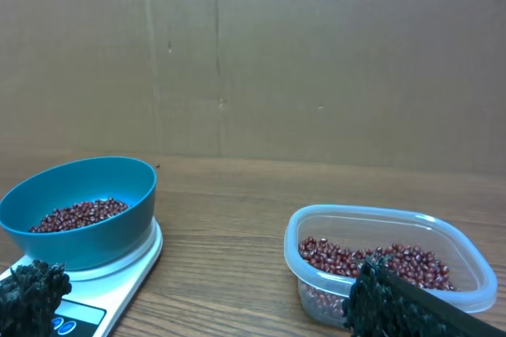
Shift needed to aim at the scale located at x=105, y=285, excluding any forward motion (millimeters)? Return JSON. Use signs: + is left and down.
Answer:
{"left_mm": 109, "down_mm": 169}
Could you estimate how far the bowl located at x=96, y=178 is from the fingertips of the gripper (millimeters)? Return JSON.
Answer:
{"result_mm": 355}
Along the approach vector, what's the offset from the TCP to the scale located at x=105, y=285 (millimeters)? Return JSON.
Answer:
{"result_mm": 160}
